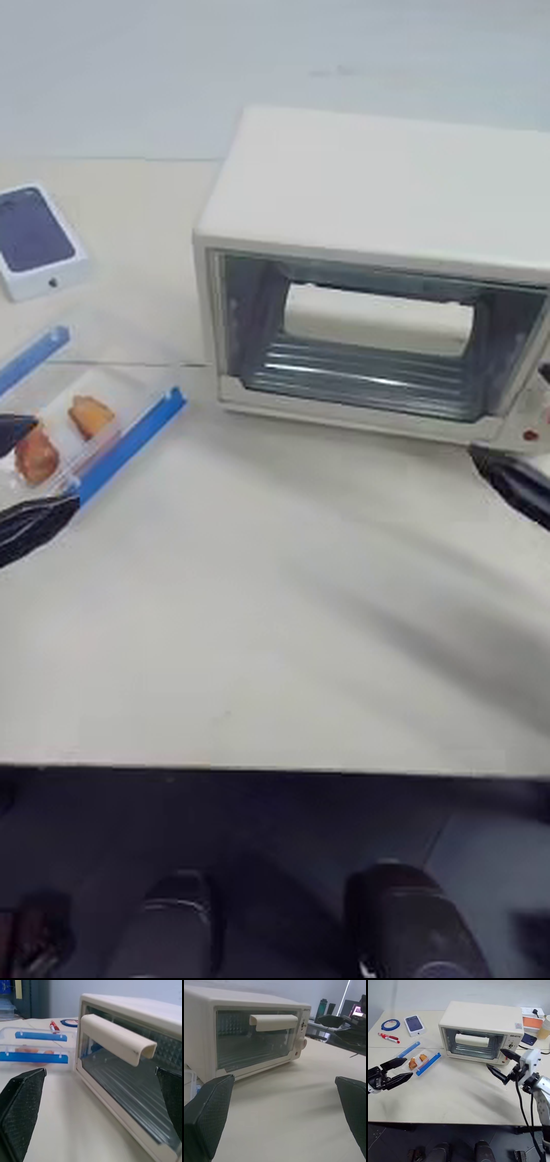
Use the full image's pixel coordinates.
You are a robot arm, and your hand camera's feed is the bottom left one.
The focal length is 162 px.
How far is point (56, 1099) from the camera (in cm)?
30.8
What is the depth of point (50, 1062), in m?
0.37
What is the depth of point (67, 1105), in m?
0.30
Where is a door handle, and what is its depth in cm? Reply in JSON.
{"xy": [117, 1039], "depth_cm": 18.5}
